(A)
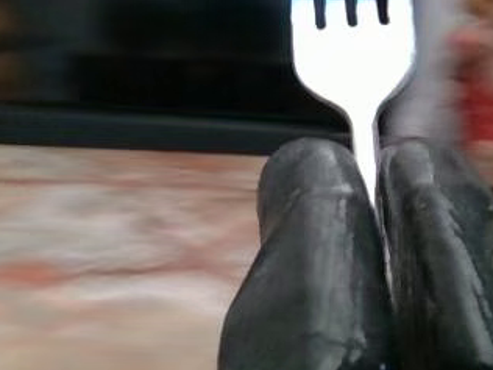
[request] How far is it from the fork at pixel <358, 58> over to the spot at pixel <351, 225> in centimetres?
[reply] 5.2 centimetres
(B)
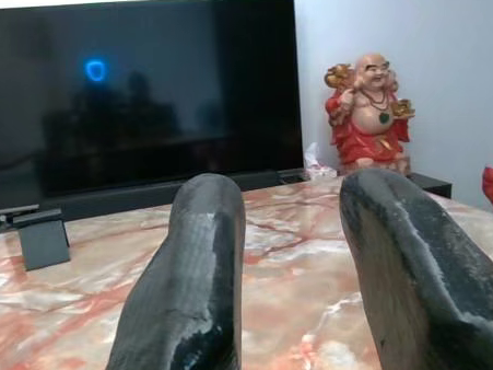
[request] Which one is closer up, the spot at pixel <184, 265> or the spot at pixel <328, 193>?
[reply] the spot at pixel <184, 265>
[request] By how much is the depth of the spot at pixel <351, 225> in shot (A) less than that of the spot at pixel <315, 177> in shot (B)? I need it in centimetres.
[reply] 152.6 centimetres
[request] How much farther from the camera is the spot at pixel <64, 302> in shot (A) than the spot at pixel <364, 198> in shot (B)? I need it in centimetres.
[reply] 34.0 centimetres
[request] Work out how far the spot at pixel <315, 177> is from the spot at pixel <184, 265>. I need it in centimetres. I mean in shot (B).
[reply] 155.8 centimetres
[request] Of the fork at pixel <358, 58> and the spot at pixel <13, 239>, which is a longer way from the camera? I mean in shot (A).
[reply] the spot at pixel <13, 239>
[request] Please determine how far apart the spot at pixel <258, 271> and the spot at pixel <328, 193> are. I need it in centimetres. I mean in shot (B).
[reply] 37.6 centimetres
